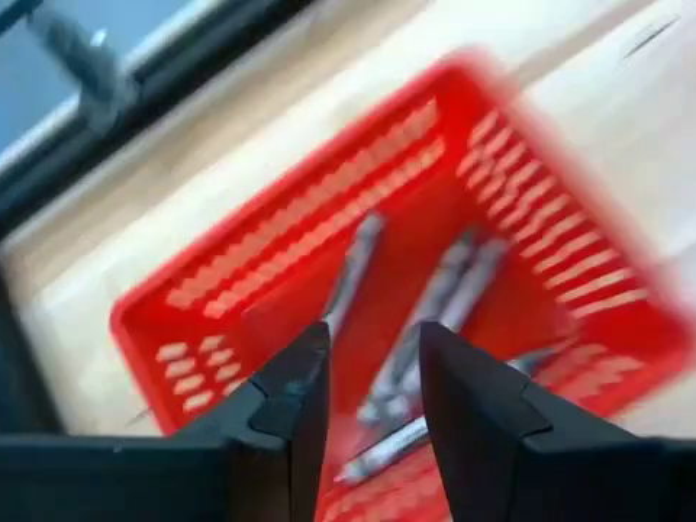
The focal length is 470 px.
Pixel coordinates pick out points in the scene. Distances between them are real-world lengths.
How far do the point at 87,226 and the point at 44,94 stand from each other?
86mm

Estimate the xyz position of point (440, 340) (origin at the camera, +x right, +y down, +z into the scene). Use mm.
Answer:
(18, 16, 94)

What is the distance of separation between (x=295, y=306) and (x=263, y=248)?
3.6cm

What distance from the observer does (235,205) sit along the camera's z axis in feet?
0.723

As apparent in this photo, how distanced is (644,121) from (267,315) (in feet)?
0.567

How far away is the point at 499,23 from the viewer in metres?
0.205

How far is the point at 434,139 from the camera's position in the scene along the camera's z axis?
176 millimetres

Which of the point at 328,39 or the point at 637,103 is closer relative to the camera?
the point at 637,103

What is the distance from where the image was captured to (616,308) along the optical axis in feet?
0.494

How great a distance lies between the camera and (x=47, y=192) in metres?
0.238

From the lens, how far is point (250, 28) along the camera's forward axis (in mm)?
224

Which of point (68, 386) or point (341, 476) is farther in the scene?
point (68, 386)

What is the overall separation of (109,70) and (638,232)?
0.239 metres

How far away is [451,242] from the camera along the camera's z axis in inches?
7.64

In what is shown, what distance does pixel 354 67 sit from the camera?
0.217 meters

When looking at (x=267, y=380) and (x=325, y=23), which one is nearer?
(x=267, y=380)

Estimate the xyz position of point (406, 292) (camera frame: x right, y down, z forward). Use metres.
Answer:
(0.024, 0.013, 0.195)

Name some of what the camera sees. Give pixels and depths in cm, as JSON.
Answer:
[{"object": "red basket", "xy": [232, 313], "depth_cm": 20.4}]
